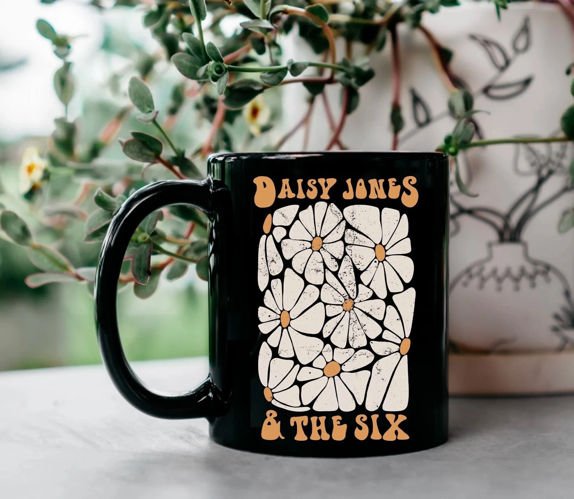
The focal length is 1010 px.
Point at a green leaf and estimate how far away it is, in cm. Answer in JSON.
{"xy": [47, 279], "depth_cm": 39.7}
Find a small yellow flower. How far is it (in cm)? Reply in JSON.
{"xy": [31, 170], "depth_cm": 42.8}
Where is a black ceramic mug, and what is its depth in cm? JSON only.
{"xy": [308, 301], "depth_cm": 32.5}
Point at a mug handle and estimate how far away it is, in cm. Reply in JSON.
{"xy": [108, 296], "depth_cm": 32.6}
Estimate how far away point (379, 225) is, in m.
0.325
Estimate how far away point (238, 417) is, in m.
0.332
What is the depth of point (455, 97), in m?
0.393
